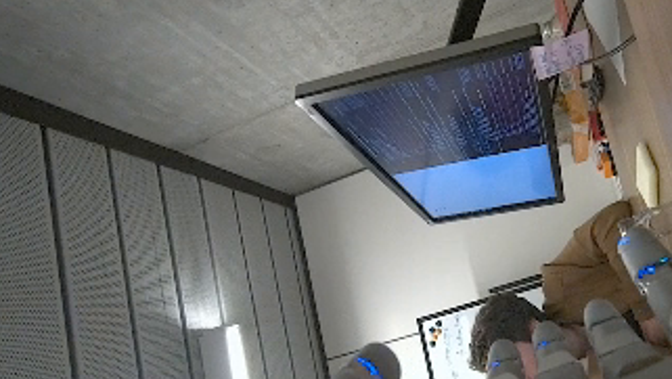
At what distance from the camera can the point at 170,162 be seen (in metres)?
2.117

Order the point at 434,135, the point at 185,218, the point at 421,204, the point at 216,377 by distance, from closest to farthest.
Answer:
the point at 434,135
the point at 421,204
the point at 216,377
the point at 185,218

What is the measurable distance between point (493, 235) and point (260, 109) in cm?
118.2

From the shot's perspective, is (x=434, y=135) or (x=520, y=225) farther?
(x=520, y=225)

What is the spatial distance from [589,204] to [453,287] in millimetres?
790

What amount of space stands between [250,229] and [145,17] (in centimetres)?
105.6

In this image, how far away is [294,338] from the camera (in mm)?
2335

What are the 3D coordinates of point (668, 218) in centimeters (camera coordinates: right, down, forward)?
(43.4, 2.8, 52.7)

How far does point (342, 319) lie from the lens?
2508 millimetres

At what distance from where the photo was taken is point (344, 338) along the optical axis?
248.0 cm

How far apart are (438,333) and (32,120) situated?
5.011 feet

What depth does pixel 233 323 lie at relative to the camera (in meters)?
2.049

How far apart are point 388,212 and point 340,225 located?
0.918 feet

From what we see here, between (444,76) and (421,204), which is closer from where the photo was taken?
(444,76)

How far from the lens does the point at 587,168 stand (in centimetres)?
208.0

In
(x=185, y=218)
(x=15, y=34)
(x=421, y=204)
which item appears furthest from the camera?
(x=185, y=218)

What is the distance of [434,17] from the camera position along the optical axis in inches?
63.42

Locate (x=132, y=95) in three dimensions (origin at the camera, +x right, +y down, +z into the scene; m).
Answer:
(-0.612, -0.257, 1.793)

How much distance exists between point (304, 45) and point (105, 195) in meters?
0.807

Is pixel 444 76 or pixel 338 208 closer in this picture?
pixel 444 76

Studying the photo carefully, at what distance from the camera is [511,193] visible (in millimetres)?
1072

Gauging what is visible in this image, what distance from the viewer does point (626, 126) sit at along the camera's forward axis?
2.788 ft

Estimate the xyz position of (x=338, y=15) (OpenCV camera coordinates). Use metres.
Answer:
(0.028, -0.476, 1.559)
